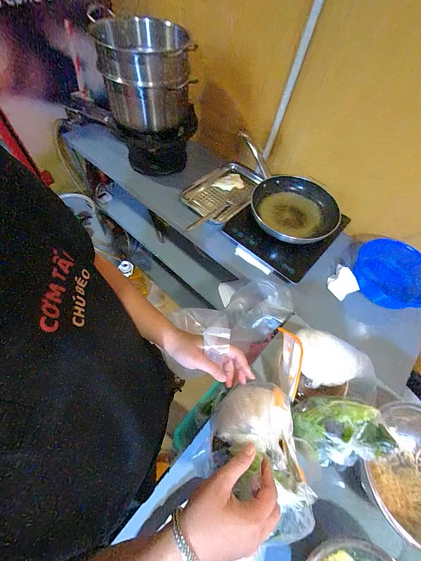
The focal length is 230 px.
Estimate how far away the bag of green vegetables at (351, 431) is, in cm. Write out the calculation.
Edge pixels: (294, 440), (395, 441)
True size ≈ 16.8 cm
Apparent size = sqrt((395 - 294)^2 + (441 - 440)^2) = 101 px
Distance = focal length * true size / apparent size = 230 * 16.8 / 101 = 38.3 cm
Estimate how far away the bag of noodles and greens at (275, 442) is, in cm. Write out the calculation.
Edge pixels: (241, 385), (286, 543)
True size ≈ 25.1 cm
Apparent size = sqrt((286 - 241)^2 + (543 - 385)^2) = 164 px
Distance = focal length * true size / apparent size = 230 * 25.1 / 164 = 35.2 cm
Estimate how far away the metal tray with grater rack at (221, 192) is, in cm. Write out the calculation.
Edge pixels: (187, 228), (260, 182)
True size ≈ 31.8 cm
Apparent size = sqrt((260 - 187)^2 + (228 - 182)^2) = 86 px
Distance = focal length * true size / apparent size = 230 * 31.8 / 86 = 85.0 cm
